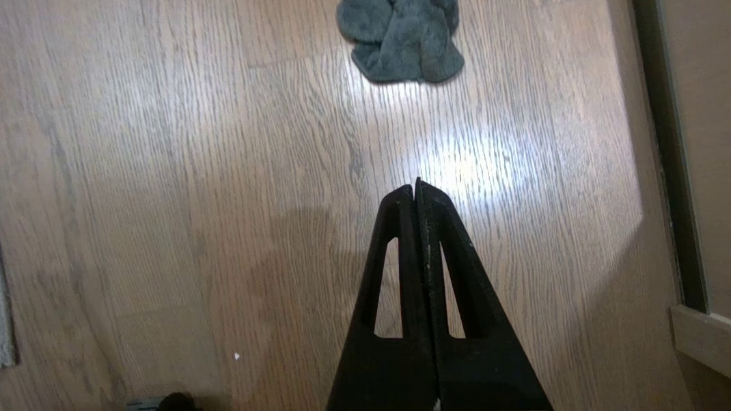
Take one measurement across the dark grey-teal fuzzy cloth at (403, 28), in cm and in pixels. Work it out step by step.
Physical span ≈ 14.8 cm
Opposite edges: (343, 34), (458, 23)
Span in the image = √((458 - 343)² + (34 - 23)²) = 116 px
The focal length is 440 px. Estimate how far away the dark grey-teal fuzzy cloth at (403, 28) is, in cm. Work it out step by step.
Distance from the camera = focal length · physical span / span in the image = 440 · 14.8 / 116 = 56.1 cm
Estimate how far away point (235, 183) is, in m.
0.589
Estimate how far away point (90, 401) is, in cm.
60.3
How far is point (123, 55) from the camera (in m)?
0.592
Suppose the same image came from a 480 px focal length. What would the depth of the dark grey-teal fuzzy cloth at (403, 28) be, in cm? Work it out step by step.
Distance from the camera = focal length · physical span / span in the image = 480 · 14.8 / 116 = 61.2 cm
